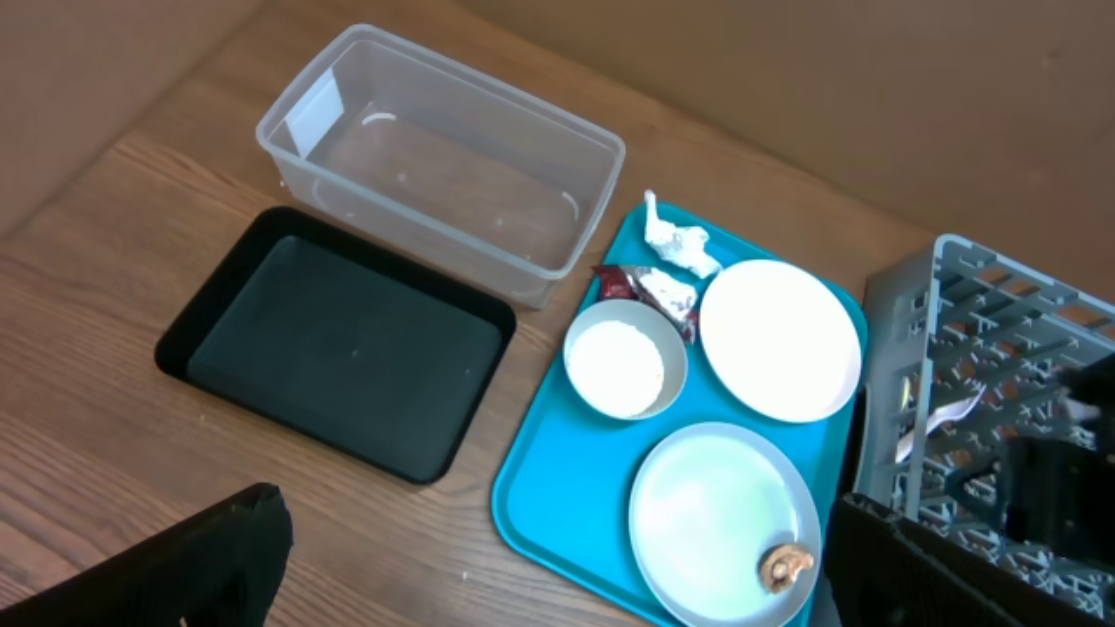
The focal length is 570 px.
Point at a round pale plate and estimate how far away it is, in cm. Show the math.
Position in the image: (779, 340)
Opposite edges: (716, 277), (842, 403)
Apparent size = √((842 − 716)² + (403 − 277)²) = 178 px
Physical size ≈ 18.5 cm
Depth = focal length × physical size ÷ apparent size = 570 × 18.5 ÷ 178 = 59.2 cm
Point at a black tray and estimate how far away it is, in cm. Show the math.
Position in the image: (326, 333)
Opposite edges: (207, 280), (477, 401)
Apparent size = √((477 − 207)² + (401 − 280)²) = 296 px
Physical size ≈ 27.4 cm
Depth = focal length × physical size ÷ apparent size = 570 × 27.4 ÷ 296 = 52.8 cm
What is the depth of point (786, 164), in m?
0.74
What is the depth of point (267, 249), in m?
0.56
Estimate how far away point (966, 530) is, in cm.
55.8
